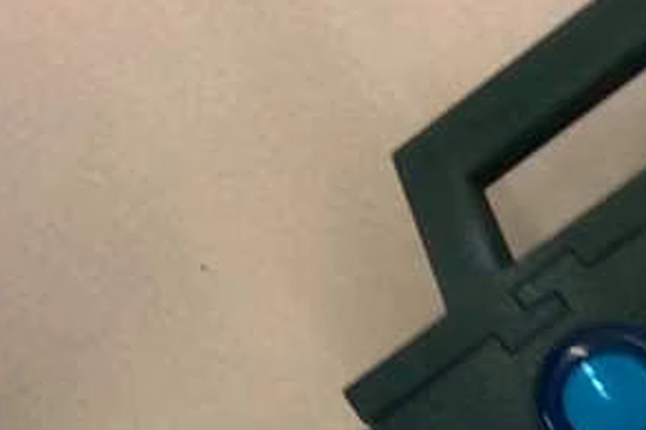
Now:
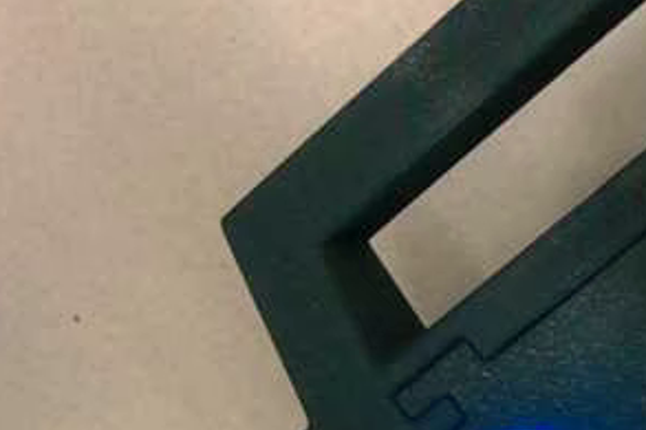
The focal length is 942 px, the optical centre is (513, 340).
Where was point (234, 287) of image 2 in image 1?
[341, 250]
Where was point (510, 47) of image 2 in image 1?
[619, 39]
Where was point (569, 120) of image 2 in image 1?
[629, 128]
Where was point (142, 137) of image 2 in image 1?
[275, 123]
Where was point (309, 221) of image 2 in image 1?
[459, 156]
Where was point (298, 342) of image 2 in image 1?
[443, 248]
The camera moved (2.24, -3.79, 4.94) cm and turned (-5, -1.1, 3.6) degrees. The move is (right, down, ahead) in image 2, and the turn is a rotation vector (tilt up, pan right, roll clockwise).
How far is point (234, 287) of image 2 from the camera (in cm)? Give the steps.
Same point in image 1: (341, 250)
Lens distortion: small
With the camera's turn undone = (341, 250) rotated by (5, 1.1, -3.6) degrees = (350, 177)
Disparity in x = 350 - 234 = 116 px
Pixels from centre = 350 - 513 = -163 px
Depth = (focal length * move right - pixels from centre * move ahead) / disparity = (942 * 2.24 - (-163) * 4.94) / 116 = (2110.08 - (-805.22)) / 116 = 2915.3 / 116 = 25.1 cm
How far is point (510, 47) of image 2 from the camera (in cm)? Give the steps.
Same point in image 1: (619, 39)
Lens distortion: small
With the camera's turn undone = (619, 39) rotated by (5, 1.1, -3.6) degrees = (619, -62)
Disparity in x = 619 - 510 = 109 px
Pixels from centre = 619 - 513 = 106 px
Depth = (focal length * move right - pixels from centre * move ahead) / disparity = (942 * 2.24 - 106 * 4.94) / 109 = (2110.08 - 523.64) / 109 = 1586.44 / 109 = 14.6 cm
